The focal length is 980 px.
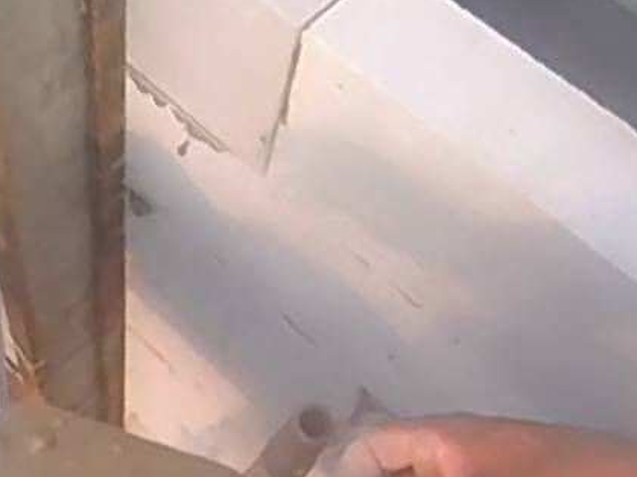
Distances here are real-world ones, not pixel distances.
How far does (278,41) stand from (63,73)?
251mm

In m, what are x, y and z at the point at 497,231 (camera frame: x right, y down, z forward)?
(0.124, -0.004, 0.728)

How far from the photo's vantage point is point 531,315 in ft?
2.504

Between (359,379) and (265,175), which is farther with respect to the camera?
(359,379)

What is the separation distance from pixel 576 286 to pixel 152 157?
1.563ft

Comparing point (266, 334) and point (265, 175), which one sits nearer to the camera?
point (265, 175)

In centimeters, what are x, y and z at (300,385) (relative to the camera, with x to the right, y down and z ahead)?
(-2.3, 16.9, 113.7)

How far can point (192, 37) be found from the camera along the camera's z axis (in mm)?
826

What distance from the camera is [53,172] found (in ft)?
3.346

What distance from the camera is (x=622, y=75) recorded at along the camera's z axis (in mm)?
1385

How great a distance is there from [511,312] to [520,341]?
28 millimetres

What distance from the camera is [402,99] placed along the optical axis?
71.6cm

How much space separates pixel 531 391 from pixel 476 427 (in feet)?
1.290

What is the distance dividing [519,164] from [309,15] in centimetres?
18.2

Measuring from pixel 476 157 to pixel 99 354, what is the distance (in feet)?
3.014

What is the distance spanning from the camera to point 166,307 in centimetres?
130.5

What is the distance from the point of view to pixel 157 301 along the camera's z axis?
131.3 centimetres

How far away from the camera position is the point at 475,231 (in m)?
0.746

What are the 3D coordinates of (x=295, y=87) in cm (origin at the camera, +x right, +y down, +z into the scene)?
(-1.9, -11.8, 77.7)

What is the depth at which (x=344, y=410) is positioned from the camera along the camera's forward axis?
3.620ft
